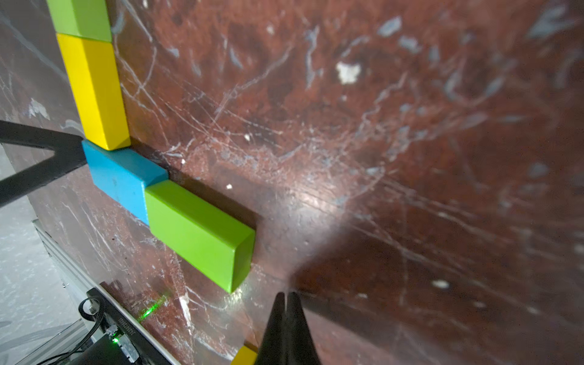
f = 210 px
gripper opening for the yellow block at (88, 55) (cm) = 2.7
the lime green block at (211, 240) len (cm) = 6.4
